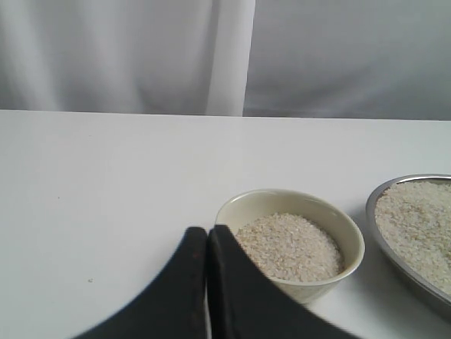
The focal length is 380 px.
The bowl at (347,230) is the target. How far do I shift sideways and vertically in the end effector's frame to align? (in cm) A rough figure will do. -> You'd move 13 centimeters right and 10 centimeters down.
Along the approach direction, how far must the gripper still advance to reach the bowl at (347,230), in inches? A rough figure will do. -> Still 8 inches.
